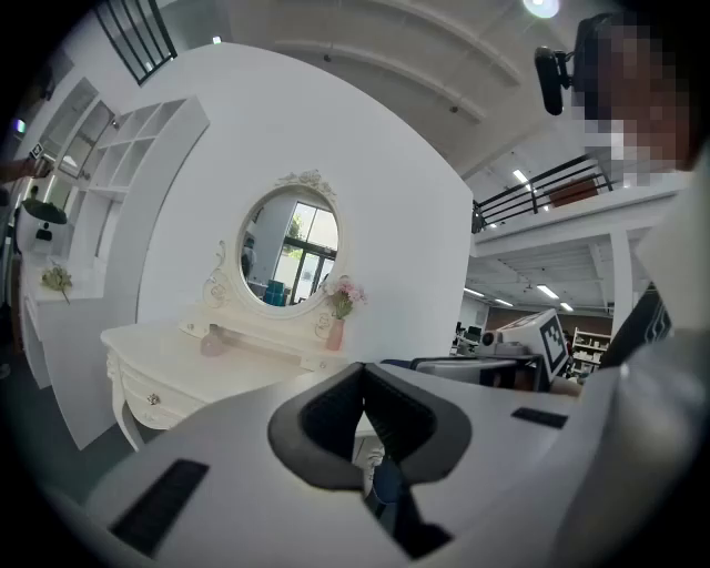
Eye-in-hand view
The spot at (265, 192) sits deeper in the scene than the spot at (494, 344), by 50.7 centimetres.
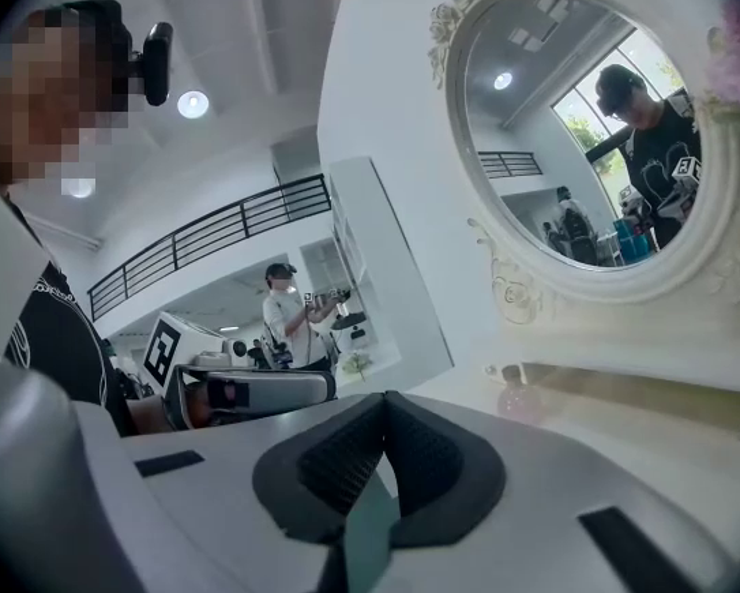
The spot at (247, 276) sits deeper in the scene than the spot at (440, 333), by 217.4 centimetres.
